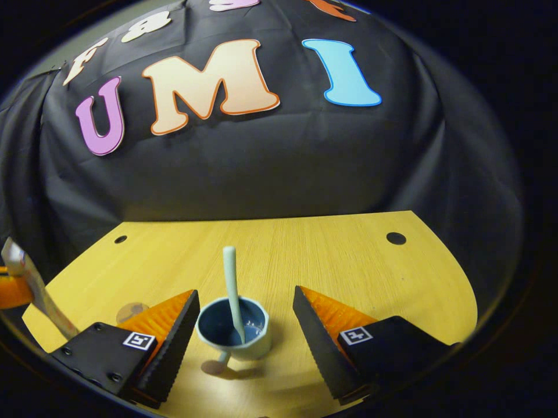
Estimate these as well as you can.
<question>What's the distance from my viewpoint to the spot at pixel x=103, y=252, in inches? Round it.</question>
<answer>15 in.</answer>
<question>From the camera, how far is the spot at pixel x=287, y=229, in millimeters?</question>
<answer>470 mm.</answer>
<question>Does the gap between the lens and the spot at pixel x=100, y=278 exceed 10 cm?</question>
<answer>Yes.</answer>
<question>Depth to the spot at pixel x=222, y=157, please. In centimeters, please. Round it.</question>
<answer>46 cm.</answer>
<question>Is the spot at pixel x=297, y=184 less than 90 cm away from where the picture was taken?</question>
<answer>Yes.</answer>
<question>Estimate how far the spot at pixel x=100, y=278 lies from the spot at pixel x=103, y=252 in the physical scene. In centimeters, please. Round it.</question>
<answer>17 cm.</answer>
